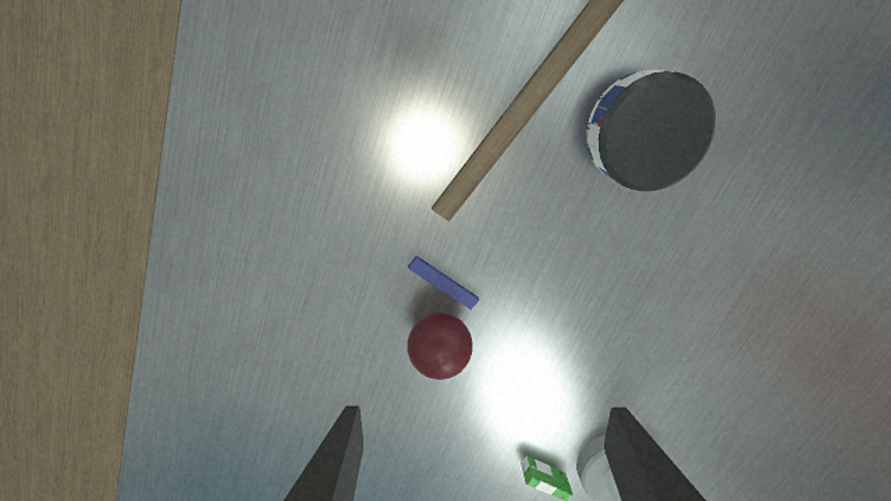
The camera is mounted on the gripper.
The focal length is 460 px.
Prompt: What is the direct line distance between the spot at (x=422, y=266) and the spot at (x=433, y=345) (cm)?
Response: 7 cm

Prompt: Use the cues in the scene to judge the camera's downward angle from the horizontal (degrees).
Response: 66°

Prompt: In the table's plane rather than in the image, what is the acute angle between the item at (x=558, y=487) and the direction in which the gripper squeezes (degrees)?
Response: 32°

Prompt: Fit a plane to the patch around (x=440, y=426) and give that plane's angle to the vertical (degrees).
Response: 90°

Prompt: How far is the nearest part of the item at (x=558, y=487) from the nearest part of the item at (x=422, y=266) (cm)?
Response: 20 cm

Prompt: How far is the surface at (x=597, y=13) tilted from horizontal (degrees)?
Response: 0°

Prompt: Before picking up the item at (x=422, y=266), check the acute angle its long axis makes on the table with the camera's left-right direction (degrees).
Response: 38°

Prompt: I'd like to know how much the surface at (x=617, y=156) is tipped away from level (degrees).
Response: 1°

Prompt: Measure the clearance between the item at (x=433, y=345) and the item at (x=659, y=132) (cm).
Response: 17 cm

